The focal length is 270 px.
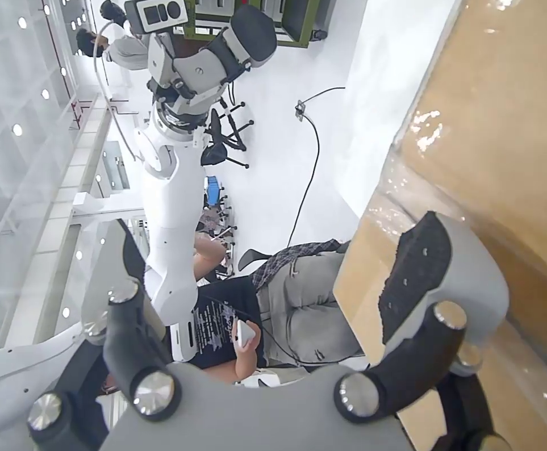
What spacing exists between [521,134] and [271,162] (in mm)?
2546

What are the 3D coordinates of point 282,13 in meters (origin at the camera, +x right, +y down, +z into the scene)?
(0.047, -1.264, 1.500)

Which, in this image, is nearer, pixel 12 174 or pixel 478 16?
pixel 478 16

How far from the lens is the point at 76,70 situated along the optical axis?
17.637 feet

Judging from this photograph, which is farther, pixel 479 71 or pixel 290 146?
pixel 290 146

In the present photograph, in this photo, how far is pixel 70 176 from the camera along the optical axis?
17.090 ft

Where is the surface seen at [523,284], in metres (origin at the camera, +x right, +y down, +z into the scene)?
(0.081, 0.019, 0.084)

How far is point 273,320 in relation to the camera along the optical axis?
3.118 feet

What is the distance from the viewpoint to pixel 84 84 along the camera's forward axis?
18.248 feet

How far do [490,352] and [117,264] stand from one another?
5.52 inches

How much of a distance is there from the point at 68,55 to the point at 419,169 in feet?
24.852

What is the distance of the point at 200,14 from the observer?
1431 mm

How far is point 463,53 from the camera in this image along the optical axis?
0.295ft

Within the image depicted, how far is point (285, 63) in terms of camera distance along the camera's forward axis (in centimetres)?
200.5

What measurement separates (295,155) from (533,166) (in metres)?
2.095

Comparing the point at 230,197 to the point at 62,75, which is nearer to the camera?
the point at 230,197

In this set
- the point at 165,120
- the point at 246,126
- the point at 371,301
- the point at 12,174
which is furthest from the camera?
the point at 12,174

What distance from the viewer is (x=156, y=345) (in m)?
0.075

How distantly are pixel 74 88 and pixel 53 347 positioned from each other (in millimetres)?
7158

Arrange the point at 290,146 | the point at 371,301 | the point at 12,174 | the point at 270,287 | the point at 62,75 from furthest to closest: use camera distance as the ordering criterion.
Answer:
the point at 62,75
the point at 12,174
the point at 290,146
the point at 270,287
the point at 371,301

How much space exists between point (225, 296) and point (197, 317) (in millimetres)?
118

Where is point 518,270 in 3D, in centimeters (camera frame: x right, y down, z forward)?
(8.0, 1.5, 8.5)

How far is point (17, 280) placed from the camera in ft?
13.745
